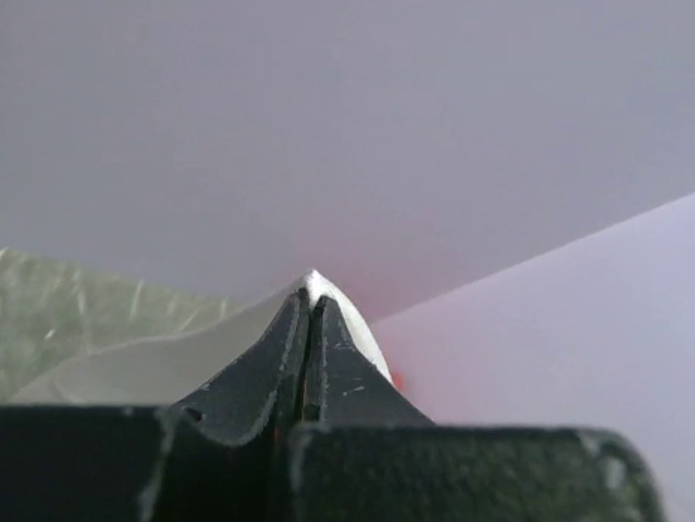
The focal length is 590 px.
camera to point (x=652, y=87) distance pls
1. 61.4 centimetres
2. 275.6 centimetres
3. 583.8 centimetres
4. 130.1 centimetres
1
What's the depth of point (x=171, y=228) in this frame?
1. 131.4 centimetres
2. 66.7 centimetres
2
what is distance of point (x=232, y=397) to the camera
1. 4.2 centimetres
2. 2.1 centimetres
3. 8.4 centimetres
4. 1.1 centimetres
3
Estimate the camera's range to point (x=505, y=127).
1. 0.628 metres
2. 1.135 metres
1
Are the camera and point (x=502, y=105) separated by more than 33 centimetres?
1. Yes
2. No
1
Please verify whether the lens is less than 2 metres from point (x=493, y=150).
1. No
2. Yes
2
